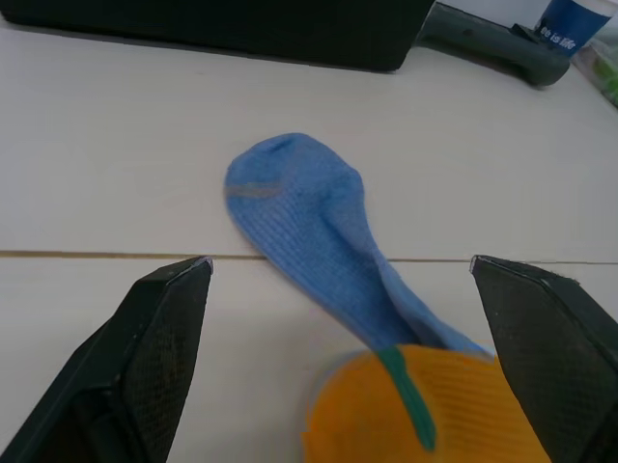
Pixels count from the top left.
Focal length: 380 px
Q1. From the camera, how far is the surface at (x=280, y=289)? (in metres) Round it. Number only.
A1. 0.20

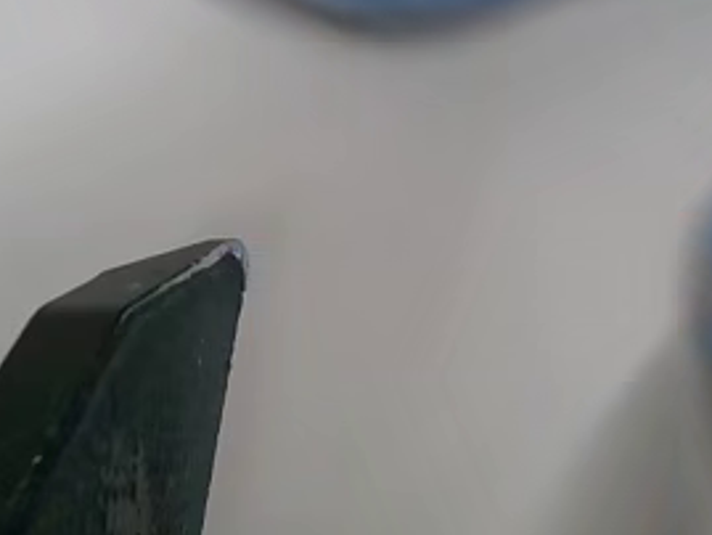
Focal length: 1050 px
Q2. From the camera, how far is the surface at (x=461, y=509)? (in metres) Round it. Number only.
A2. 0.12

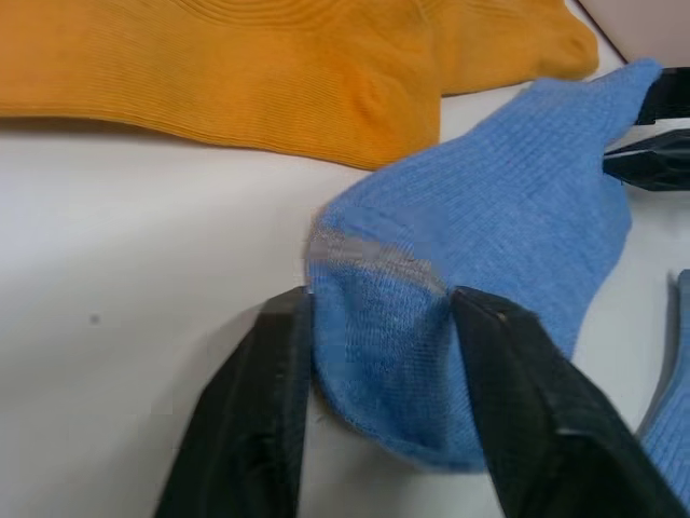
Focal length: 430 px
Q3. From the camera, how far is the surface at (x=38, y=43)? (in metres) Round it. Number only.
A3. 0.09

